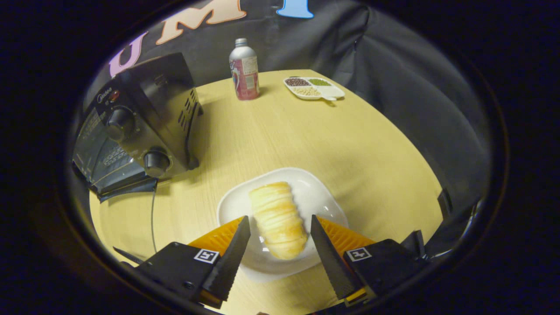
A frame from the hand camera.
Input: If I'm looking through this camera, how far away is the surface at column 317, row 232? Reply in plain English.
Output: Looks like 115 millimetres.
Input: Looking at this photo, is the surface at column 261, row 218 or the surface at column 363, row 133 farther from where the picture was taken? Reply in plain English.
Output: The surface at column 363, row 133 is the farther one.
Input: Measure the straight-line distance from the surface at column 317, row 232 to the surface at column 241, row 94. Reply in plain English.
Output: Around 357 millimetres.
